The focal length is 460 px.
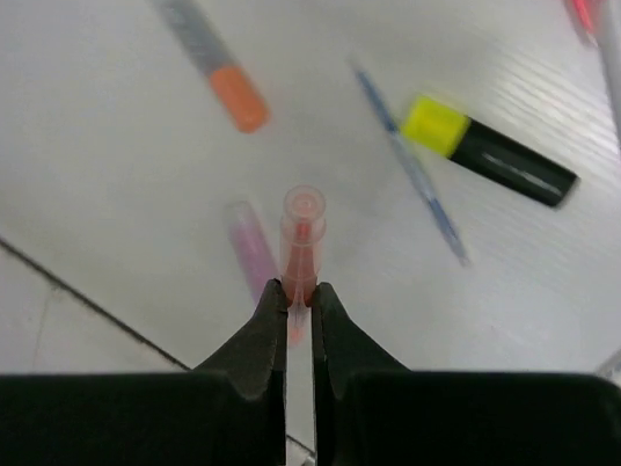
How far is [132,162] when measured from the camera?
36.3 cm

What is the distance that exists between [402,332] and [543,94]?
18.4cm

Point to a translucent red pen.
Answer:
(304, 231)

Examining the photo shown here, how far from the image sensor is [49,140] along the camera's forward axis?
38.2 cm

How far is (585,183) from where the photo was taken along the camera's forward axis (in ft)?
0.881

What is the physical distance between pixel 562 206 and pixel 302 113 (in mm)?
174

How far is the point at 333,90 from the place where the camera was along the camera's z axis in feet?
0.974

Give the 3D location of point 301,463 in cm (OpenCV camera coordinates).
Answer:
(-0.8, 20.2, 40.3)

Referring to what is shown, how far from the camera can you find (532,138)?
0.885 ft

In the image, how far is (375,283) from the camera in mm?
331

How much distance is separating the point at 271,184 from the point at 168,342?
0.186 meters

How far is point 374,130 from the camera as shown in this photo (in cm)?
29.7

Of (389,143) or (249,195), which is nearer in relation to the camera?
(389,143)

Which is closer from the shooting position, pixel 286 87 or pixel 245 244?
pixel 286 87

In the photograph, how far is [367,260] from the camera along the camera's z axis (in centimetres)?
32.7

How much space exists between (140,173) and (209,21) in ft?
0.428

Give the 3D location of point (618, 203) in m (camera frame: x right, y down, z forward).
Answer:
(0.182, -0.017, 0.267)

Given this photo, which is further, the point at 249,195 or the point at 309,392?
the point at 309,392
